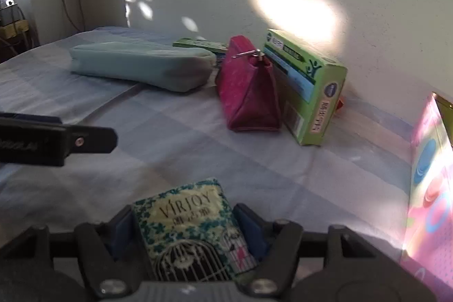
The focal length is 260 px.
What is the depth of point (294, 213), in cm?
16.4
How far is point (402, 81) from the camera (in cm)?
26.5
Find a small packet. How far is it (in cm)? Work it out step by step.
Pixel: (194, 239)
Edge pixels: (147, 253), (236, 222)
Size in pixels = √((236 - 147)² + (253 - 222)²) = 94 px
Physical size ≈ 4.4 cm
Distance from the camera = focal length × physical size / size in pixels = 260 × 4.4 / 94 = 12.2 cm
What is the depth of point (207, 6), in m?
0.419
